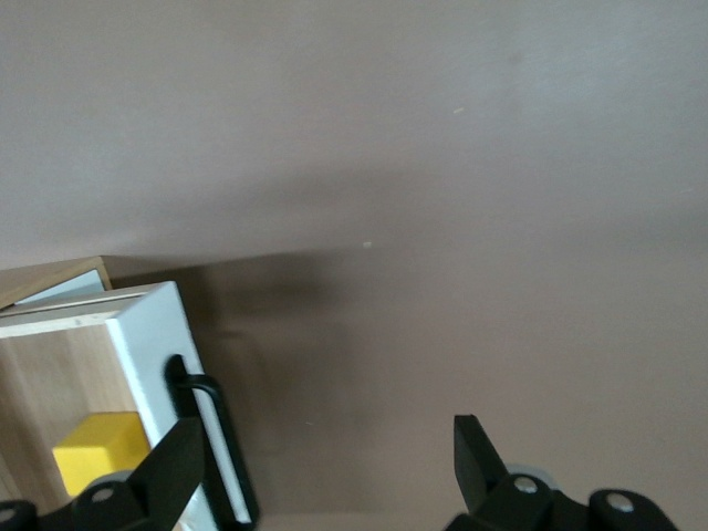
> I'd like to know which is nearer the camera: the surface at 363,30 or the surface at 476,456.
The surface at 476,456.
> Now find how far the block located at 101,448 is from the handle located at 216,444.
~9.3 centimeters.
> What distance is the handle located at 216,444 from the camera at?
~35.8 centimeters.
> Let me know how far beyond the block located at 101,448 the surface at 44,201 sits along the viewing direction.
~12.9 centimeters.
